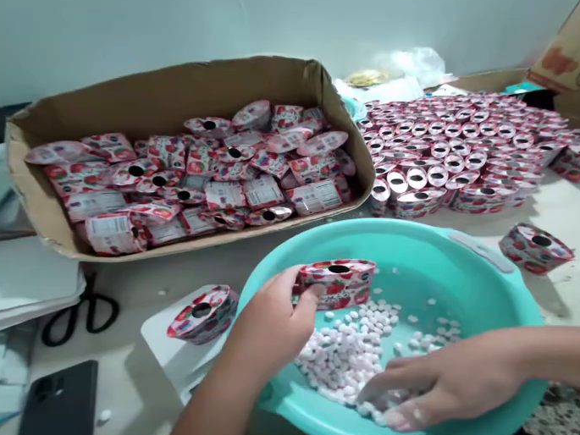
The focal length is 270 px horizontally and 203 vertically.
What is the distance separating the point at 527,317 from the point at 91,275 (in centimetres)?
67.4

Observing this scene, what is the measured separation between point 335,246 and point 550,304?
1.036 ft

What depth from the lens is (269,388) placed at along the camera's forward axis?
233 mm

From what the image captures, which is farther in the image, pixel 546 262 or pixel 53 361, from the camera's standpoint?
pixel 53 361

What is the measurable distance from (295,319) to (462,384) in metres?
0.143

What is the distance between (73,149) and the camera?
0.465 meters

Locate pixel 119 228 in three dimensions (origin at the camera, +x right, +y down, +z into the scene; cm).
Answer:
(-27.2, 2.5, 45.5)

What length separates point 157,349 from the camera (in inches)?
13.98

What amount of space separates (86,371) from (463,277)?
52.6 cm

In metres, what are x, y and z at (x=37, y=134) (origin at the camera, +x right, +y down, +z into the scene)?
(-0.413, -0.179, 0.490)

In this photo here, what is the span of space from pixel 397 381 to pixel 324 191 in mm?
351

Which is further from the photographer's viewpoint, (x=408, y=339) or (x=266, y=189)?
(x=266, y=189)

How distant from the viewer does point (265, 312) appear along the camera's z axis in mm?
232

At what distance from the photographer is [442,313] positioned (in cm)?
34.2

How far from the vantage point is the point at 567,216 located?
444 mm

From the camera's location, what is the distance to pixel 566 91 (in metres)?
0.787

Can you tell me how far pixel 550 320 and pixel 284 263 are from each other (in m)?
0.370

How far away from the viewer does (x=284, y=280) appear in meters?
0.269

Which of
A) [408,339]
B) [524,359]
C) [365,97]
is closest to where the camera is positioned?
[524,359]

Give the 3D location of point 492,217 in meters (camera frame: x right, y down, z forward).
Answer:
(0.377, 0.001, 0.465)

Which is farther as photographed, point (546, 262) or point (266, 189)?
point (266, 189)

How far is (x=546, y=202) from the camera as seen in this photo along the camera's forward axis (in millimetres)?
475

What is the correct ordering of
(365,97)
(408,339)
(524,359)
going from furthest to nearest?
(365,97)
(408,339)
(524,359)
